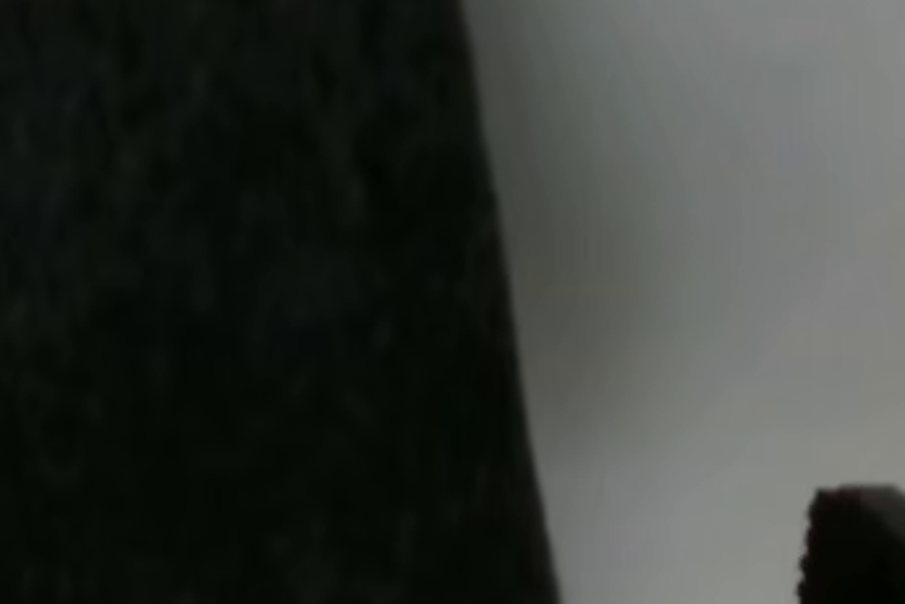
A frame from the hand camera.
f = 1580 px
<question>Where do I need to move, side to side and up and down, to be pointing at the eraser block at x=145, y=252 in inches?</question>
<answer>0.5in to the left / 1.0in up.</answer>
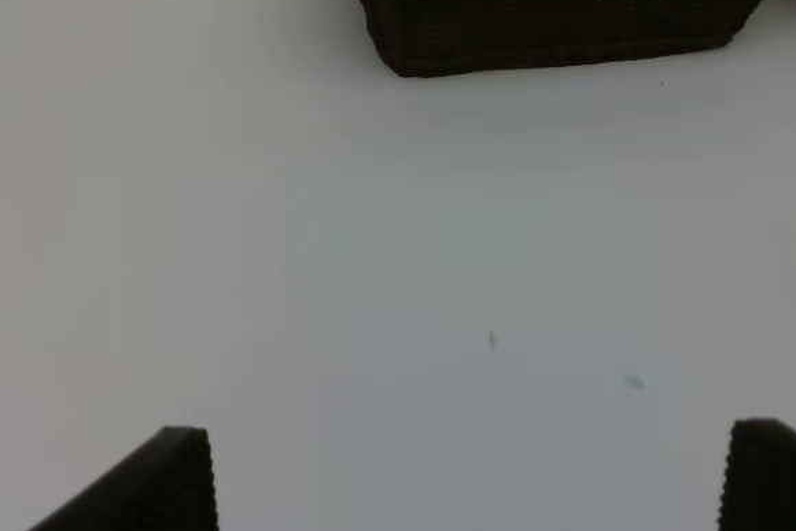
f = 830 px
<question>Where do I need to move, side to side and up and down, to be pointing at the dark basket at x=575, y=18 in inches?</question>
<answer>2.8in to the right / 0.4in up.</answer>
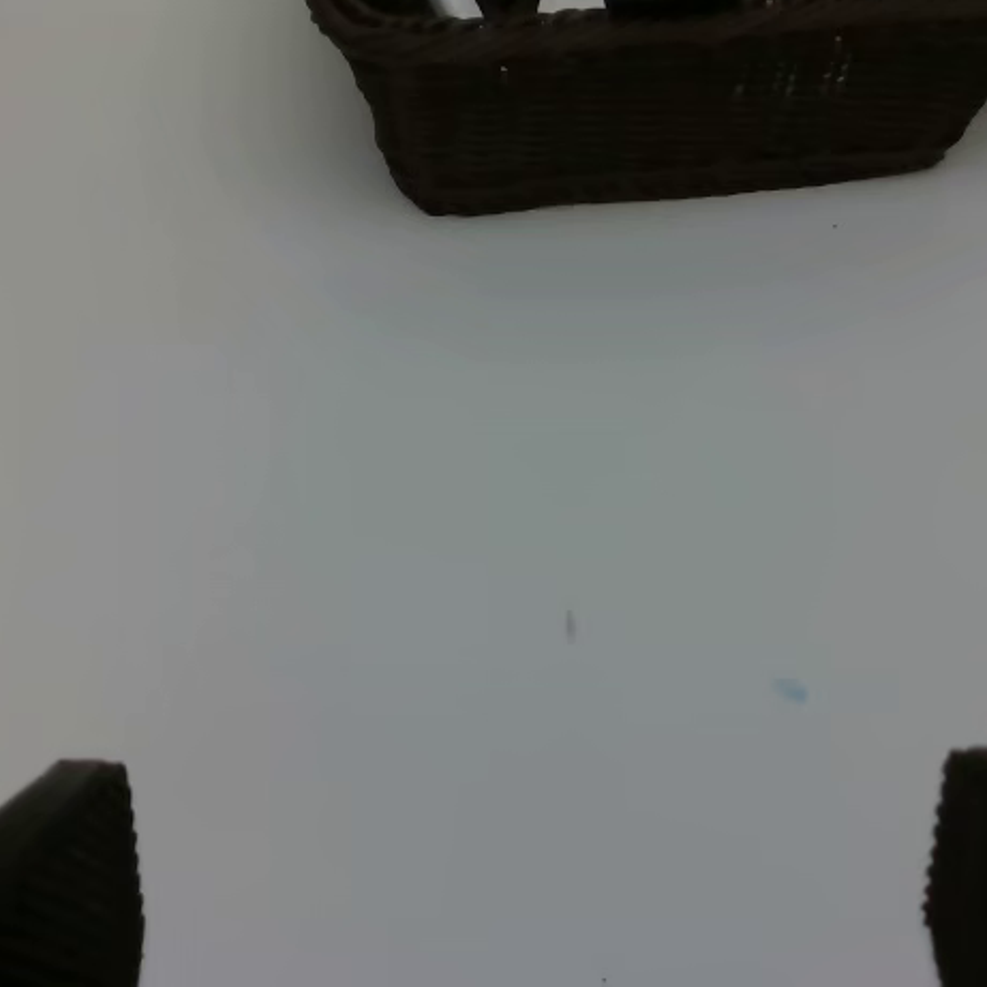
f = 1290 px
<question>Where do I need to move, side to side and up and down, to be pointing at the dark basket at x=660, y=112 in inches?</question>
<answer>2.2in to the right / 0.6in up.</answer>
